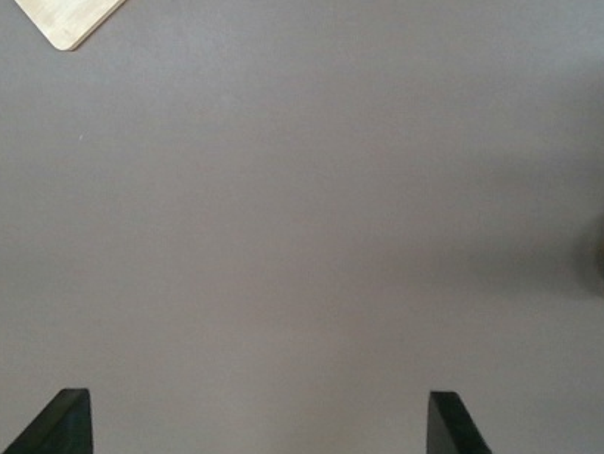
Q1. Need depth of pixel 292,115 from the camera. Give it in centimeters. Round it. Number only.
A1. 60

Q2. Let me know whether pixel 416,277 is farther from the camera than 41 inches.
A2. no

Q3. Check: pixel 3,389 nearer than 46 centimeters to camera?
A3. no

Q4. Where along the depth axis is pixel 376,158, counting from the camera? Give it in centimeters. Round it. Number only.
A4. 60

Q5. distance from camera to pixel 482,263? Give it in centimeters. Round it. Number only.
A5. 62

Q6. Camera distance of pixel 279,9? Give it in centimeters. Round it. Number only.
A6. 57

